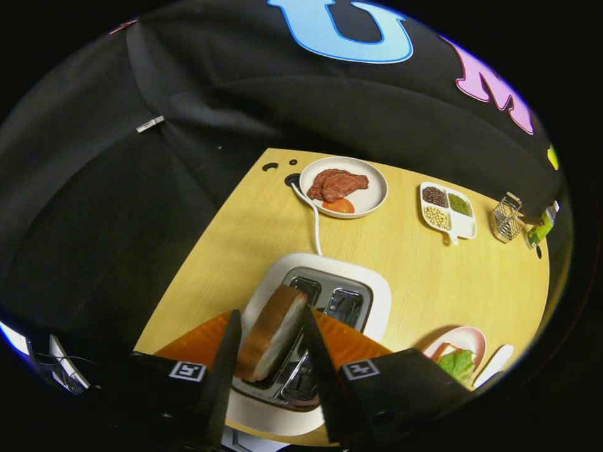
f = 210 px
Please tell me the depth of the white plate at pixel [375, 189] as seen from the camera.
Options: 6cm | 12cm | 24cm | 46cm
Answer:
46cm
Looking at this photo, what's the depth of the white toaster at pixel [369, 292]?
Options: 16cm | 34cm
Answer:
16cm
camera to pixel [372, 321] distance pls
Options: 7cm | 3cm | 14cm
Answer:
14cm
